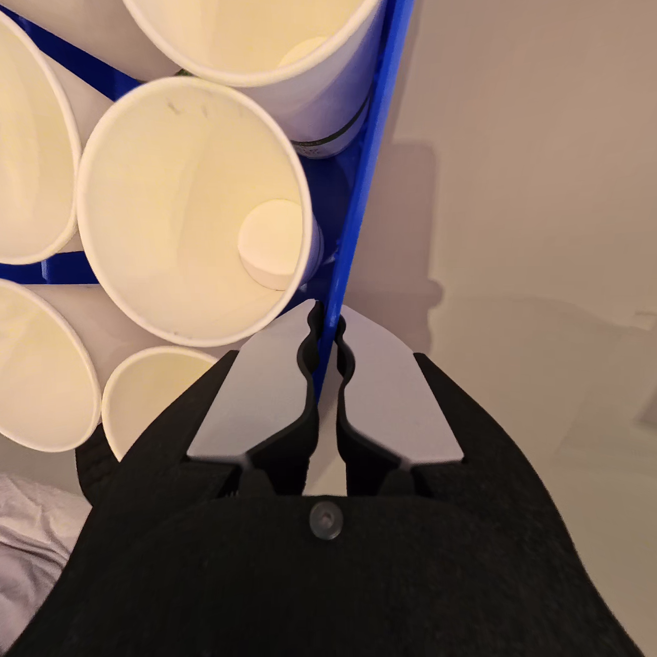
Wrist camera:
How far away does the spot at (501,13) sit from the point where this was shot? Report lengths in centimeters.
15.2cm
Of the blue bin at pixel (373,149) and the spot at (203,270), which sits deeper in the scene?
The spot at (203,270)
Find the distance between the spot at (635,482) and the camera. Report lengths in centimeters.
23.5cm
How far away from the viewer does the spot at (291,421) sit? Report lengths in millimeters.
70mm
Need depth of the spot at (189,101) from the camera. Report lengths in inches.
3.6in
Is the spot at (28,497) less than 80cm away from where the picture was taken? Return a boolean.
True
